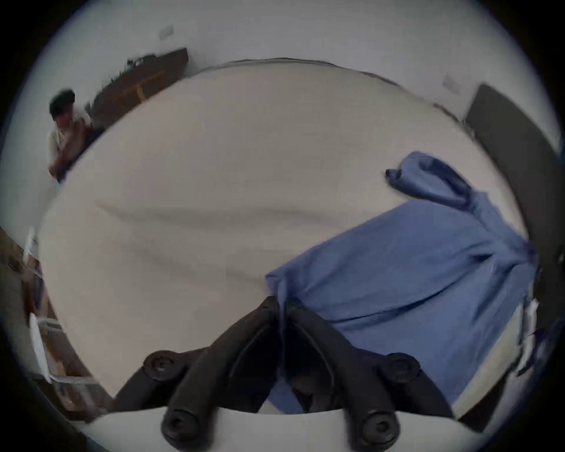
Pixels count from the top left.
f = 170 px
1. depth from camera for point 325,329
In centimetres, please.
Roughly 6.9 cm.
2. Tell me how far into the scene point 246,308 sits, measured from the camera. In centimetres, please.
Approximately 9.8 cm.
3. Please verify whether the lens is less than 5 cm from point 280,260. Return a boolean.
false
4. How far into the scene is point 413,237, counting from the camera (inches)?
About 4.9 in.
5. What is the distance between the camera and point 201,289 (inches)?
It's 4.0 in away.
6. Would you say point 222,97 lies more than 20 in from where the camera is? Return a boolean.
false
